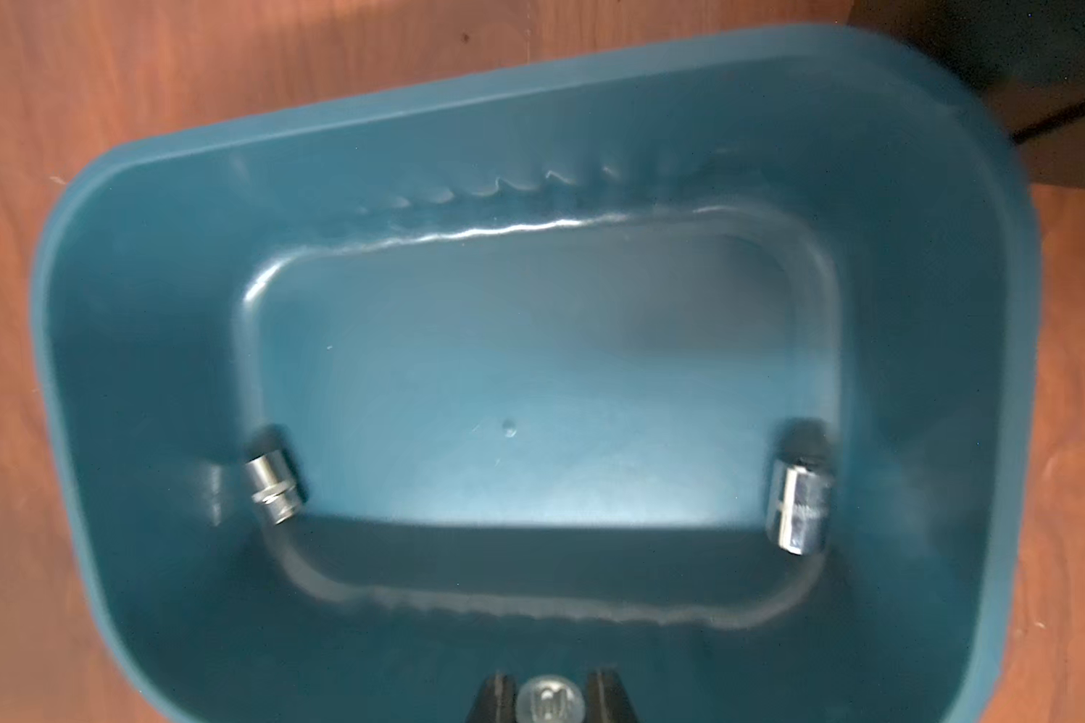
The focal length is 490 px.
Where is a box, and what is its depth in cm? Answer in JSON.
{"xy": [130, 421], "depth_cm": 16.3}
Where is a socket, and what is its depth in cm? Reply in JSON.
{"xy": [551, 711], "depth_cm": 8.2}
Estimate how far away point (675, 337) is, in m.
0.16
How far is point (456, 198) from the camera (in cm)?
15.6
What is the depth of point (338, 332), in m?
0.18
